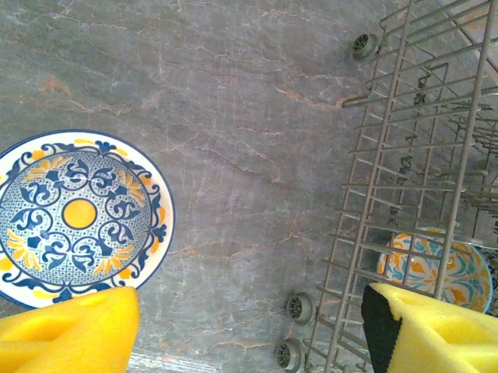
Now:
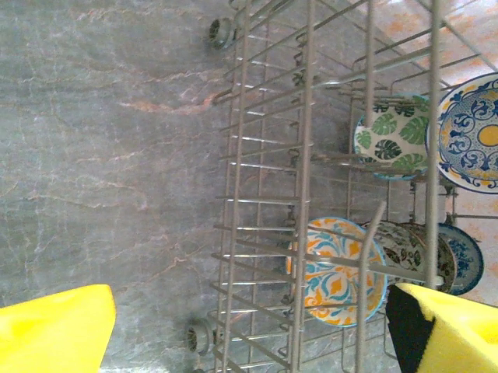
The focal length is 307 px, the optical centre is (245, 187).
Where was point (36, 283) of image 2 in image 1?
[193, 220]
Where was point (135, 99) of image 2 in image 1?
[288, 88]
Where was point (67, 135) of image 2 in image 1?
[237, 105]
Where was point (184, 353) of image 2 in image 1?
[280, 320]
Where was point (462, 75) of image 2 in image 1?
out of view
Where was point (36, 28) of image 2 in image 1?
[234, 17]
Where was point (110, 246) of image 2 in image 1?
[248, 207]
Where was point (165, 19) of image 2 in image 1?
[320, 27]
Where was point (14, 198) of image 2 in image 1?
[193, 146]
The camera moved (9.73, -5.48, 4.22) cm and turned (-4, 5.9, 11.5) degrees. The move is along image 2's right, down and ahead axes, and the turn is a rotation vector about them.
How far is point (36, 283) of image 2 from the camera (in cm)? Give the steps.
Match in image 1: (193, 220)
Lens distortion: small
With the camera's turn undone = (193, 220) rotated by (4, -5.9, -11.5) degrees = (166, 212)
Disparity in x = 166 - 36 = 130 px
Pixels from centre = 166 - 245 = -79 px
Depth = (focal length * move right - pixels from centre * move ahead) / disparity = (307 * 9.73 - (-79) * 4.22) / 130 = (2987.11 - (-333.38)) / 130 = 3320.49 / 130 = 25.5 cm
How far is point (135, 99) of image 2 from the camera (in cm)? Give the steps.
Match in image 1: (288, 88)
Lens distortion: small
With the camera's turn undone = (288, 88) rotated by (4, -5.9, -11.5) degrees = (234, 61)
Disparity in x = 234 - 135 = 99 px
Pixels from centre = 234 - 245 = -11 px
Depth = (focal length * move right - pixels from centre * move ahead) / disparity = (307 * 9.73 - (-11) * 4.22) / 99 = (2987.11 - (-46.42)) / 99 = 3033.53 / 99 = 30.6 cm
